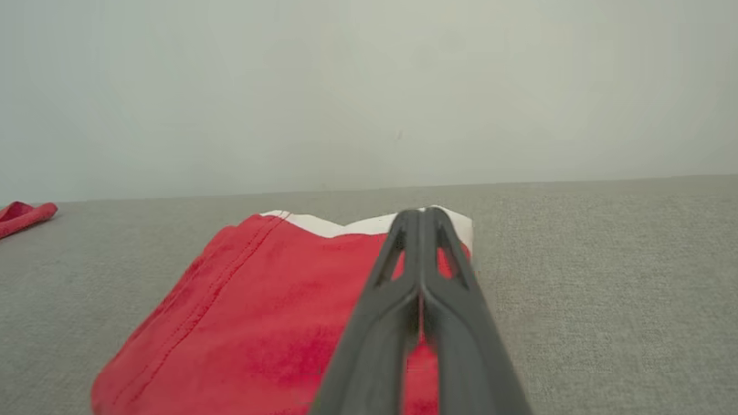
The camera's distance to the spot at pixel (x=261, y=365) comes out to 8.2 inches.
In this image, the depth of the spot at pixel (x=450, y=169) is roughly 22.4 inches.
Out of the spot at pixel (x=618, y=313) and the spot at pixel (x=37, y=130), the one further from the camera is the spot at pixel (x=37, y=130).
Measured in 3D, the distance from the spot at pixel (x=261, y=365) to the spot at pixel (x=450, y=169) is 16.2 inches.
In this image, the depth of the spot at pixel (x=539, y=83) is roughly 19.4 inches.
